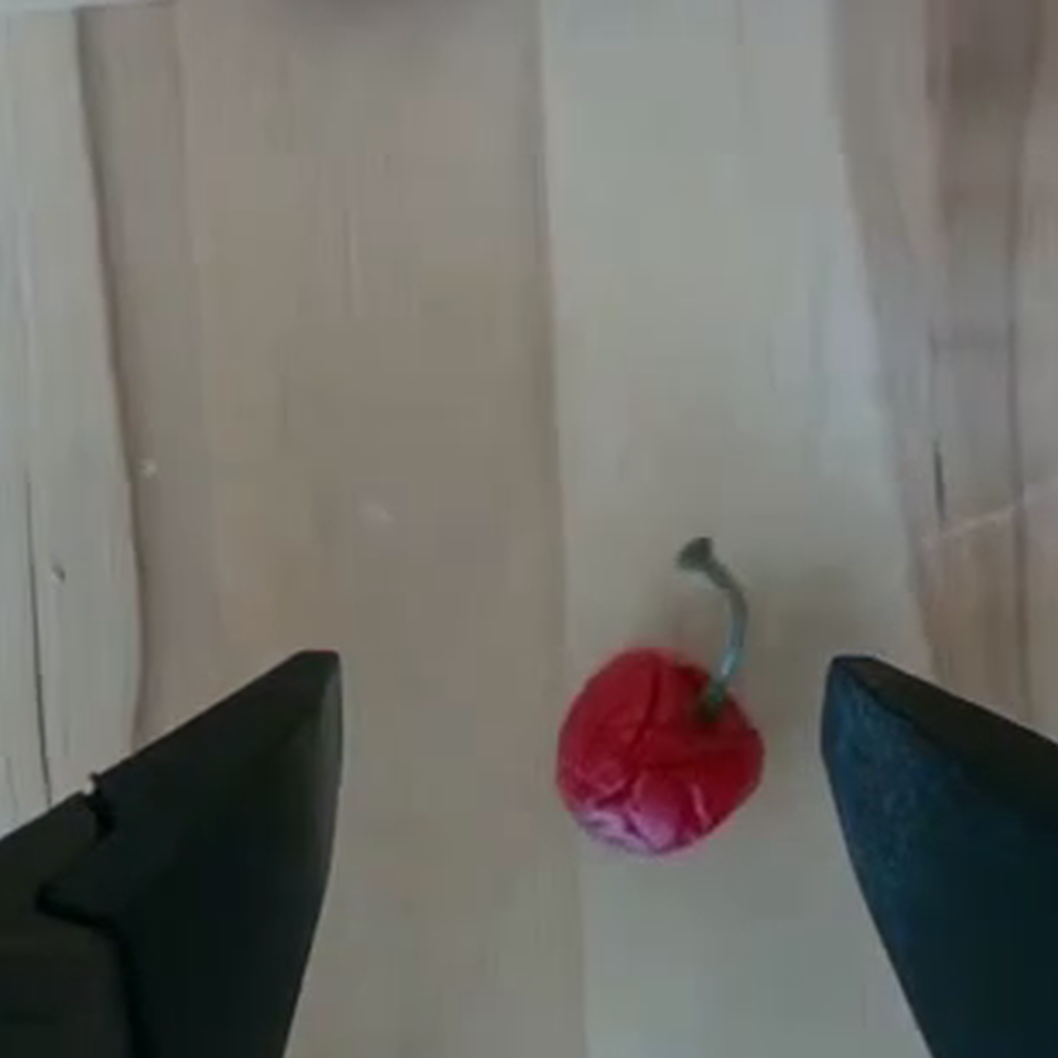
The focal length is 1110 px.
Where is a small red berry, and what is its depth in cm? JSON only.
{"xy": [662, 751], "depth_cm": 13.1}
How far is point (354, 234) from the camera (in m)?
0.14
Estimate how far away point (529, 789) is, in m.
0.14
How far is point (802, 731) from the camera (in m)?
0.14
